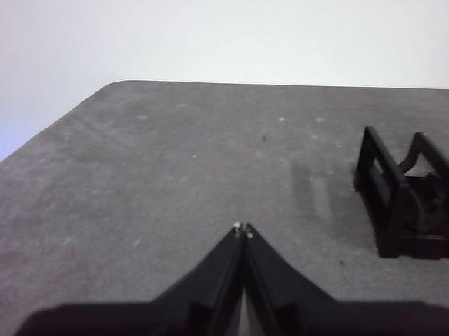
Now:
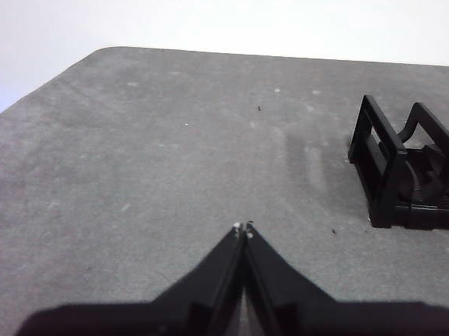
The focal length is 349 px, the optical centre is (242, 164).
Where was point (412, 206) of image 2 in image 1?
[418, 236]
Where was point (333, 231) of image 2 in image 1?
[341, 262]
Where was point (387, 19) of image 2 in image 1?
[387, 47]
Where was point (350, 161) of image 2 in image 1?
[356, 190]
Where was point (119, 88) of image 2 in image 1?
[129, 122]
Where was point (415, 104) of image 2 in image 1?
[416, 134]
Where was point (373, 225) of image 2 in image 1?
[380, 255]
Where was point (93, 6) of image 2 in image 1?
[104, 43]
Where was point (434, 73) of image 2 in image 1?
[436, 97]
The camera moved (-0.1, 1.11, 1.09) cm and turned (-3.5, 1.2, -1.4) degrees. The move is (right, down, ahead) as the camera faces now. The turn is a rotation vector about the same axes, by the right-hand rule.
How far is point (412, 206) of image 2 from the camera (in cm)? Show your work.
In image 1: (418, 236)
Lens distortion: small
Without the rotation = (418, 236) rotated by (3.5, -1.2, 1.4) degrees = (406, 217)
Disparity in y = 217 − 206 = 11 px
Pixels from centre = 217 − 164 = 53 px
Depth = (focal length × move down − pixels from centre × move ahead) ÷ disparity = (349 × 1.11 − 53 × 1.09) ÷ 11 = (387.39 − 57.77) ÷ 11 = 329.62 ÷ 11 = 30.0 cm
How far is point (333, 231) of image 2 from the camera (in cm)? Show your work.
In image 1: (341, 262)
Lens distortion: small
Without the rotation = (341, 262) rotated by (3.5, -1.2, 1.4) degrees = (330, 241)
Disparity in y = 241 − 231 = 10 px
Pixels from centre = 241 − 164 = 77 px
Depth = (focal length × move down − pixels from centre × move ahead) ÷ disparity = (349 × 1.11 − 77 × 1.09) ÷ 10 = (387.39 − 83.93) ÷ 10 = 303.46 ÷ 10 = 30.3 cm
